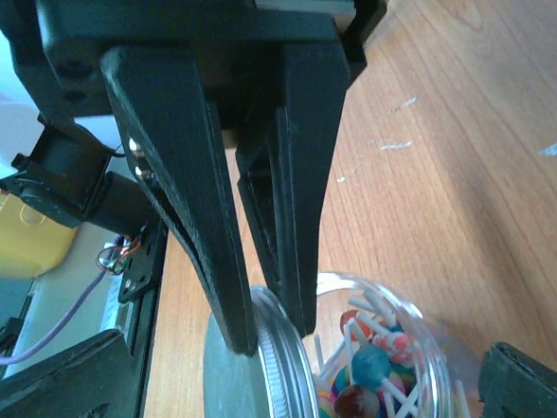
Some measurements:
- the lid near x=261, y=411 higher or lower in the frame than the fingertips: lower
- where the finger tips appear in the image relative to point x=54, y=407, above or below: above
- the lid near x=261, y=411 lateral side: left
